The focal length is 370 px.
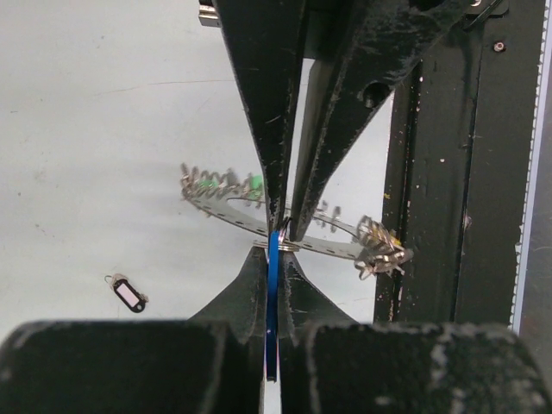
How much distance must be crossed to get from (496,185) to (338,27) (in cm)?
36.9

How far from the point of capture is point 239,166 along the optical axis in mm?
435

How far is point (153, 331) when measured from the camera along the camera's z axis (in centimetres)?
3.4

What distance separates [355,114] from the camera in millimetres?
110

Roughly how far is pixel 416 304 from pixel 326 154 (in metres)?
0.343

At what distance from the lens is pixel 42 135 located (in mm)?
469

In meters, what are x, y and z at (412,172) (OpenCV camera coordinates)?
(0.149, -0.038, 0.404)

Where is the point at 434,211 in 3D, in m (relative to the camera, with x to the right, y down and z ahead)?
(0.173, 0.005, 0.403)

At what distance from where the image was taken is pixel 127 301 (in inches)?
17.98

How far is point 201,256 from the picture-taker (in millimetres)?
446

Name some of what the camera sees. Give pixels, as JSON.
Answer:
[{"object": "blue tag", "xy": [272, 302]}]

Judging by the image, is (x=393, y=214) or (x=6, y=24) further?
(x=6, y=24)

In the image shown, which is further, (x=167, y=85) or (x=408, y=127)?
(x=167, y=85)

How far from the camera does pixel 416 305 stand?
1.345 feet

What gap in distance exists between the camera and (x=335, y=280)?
1.394ft

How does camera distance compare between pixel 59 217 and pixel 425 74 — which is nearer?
pixel 425 74

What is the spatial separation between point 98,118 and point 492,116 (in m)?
0.452

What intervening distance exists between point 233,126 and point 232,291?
358 mm
